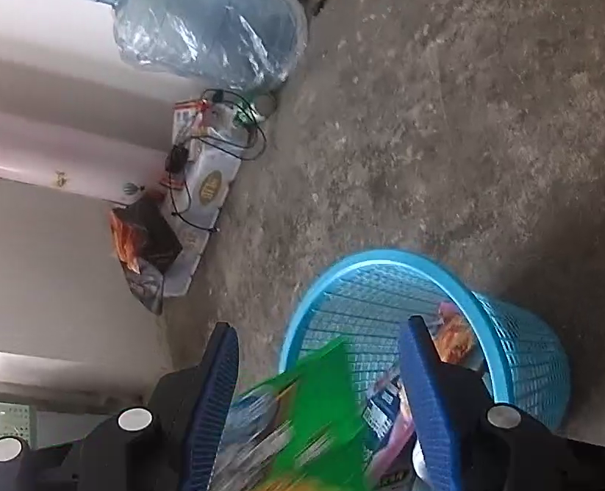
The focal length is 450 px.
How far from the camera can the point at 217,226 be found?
112.7 centimetres

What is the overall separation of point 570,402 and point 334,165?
0.53 m

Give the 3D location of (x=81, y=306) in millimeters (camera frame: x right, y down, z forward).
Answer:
(-670, 191, 1249)

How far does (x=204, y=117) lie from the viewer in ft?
3.41

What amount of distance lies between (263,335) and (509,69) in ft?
2.10

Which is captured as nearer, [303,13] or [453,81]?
[453,81]

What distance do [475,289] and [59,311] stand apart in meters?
1.17

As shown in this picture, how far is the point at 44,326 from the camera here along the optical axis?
1.14 metres

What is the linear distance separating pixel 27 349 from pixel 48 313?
0.14 metres

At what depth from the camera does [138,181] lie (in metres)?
1.17

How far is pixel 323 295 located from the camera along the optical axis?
39.5cm

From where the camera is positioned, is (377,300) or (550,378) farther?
(377,300)

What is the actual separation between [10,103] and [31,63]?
0.16 meters

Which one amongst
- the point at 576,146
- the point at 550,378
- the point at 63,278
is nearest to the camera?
the point at 550,378

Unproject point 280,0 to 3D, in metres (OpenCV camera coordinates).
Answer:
(-0.053, -0.550, 0.913)

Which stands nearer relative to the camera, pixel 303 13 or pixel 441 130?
pixel 441 130

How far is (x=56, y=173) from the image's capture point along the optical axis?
1067mm

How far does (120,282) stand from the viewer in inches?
53.84

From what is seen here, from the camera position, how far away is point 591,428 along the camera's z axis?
349 mm

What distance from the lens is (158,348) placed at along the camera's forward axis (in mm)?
1322

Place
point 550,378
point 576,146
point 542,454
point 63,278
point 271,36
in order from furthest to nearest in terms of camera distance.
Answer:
1. point 63,278
2. point 271,36
3. point 576,146
4. point 550,378
5. point 542,454

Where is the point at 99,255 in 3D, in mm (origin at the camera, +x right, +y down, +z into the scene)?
(-662, 38, 1376)

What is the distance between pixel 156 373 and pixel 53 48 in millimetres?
971
